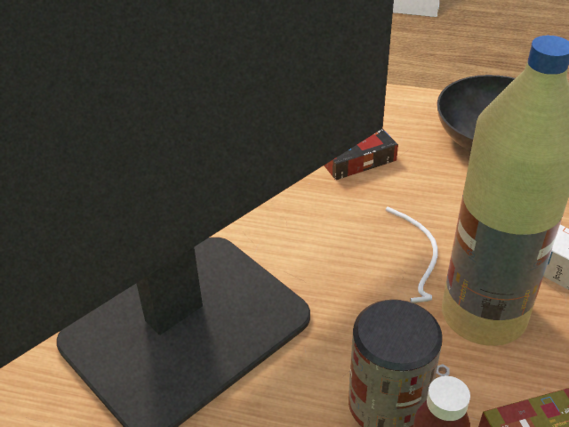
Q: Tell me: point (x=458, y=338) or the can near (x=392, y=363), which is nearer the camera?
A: the can near (x=392, y=363)
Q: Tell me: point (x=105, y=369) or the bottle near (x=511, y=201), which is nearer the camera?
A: the bottle near (x=511, y=201)
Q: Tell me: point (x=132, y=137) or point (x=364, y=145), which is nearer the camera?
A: point (x=132, y=137)
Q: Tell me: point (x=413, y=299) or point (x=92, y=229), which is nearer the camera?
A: point (x=92, y=229)
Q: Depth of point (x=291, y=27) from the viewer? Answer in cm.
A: ~63 centimeters
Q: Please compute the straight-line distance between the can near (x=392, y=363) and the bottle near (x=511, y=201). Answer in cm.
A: ~16 centimeters
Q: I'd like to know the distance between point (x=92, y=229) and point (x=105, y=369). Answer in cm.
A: ~19 centimeters
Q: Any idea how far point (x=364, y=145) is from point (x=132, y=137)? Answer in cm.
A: ~42 centimeters
